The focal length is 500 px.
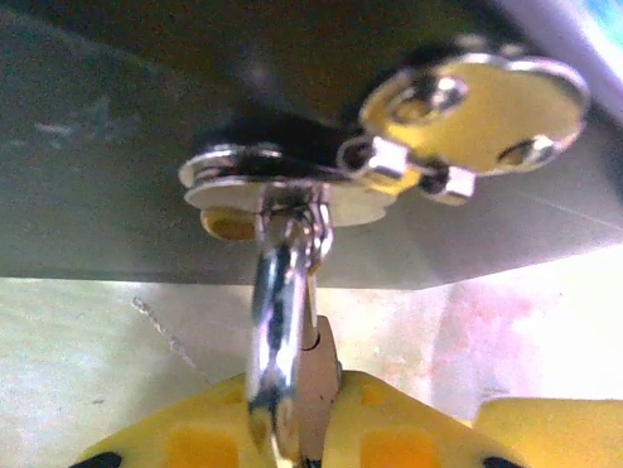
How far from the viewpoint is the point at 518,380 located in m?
0.203

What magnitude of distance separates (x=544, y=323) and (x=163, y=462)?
21.6 centimetres

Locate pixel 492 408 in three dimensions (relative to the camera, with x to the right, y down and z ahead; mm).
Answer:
(40, 38, 111)

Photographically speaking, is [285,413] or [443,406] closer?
[285,413]

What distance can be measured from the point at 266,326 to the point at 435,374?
0.396 ft

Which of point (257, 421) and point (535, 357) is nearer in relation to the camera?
point (257, 421)

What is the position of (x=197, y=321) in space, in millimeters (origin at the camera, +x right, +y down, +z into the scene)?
(-24, 18, 105)

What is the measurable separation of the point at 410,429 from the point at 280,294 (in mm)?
31

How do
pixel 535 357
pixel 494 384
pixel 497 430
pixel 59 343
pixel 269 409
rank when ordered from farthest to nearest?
pixel 535 357, pixel 494 384, pixel 497 430, pixel 59 343, pixel 269 409

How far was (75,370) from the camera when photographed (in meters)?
0.085

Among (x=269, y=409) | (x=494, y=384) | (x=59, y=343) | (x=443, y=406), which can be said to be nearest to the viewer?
(x=269, y=409)

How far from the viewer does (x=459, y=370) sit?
0.173 meters

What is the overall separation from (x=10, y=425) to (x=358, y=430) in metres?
0.054

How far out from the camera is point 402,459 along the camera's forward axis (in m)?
0.071

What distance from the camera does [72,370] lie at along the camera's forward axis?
0.278 feet

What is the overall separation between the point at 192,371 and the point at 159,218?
4.5cm

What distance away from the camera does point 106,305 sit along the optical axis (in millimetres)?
92

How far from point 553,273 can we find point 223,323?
0.693 feet

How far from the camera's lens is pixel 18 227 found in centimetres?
6.4

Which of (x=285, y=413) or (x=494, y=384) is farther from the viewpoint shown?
(x=494, y=384)

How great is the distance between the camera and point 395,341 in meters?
0.152

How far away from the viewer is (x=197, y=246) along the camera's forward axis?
82 millimetres

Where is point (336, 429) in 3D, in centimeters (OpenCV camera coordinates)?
(0.3, 2.7, 7.0)
